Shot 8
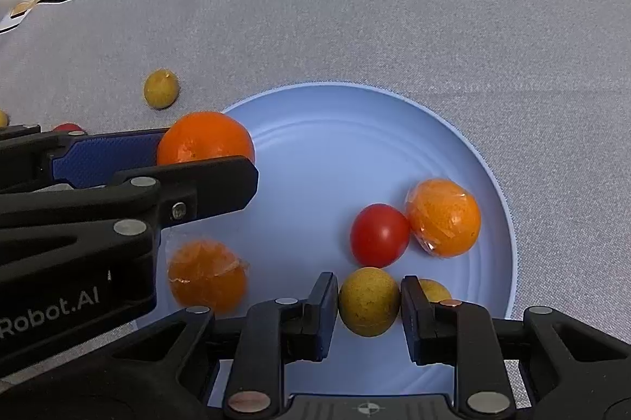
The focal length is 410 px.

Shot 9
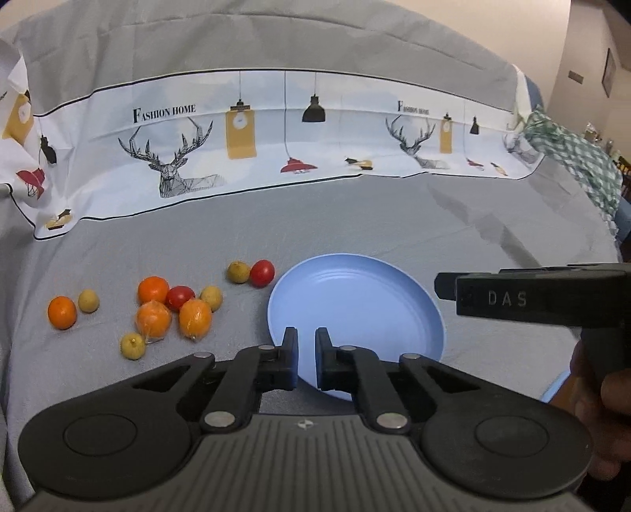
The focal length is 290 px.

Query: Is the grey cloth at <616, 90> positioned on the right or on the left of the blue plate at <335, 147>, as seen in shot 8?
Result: Right
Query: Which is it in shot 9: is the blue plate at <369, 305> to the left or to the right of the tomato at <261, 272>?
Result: Right
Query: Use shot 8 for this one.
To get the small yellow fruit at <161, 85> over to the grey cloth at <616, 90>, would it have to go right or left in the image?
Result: Right
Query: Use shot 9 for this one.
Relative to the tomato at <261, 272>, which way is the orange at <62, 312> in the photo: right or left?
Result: Left
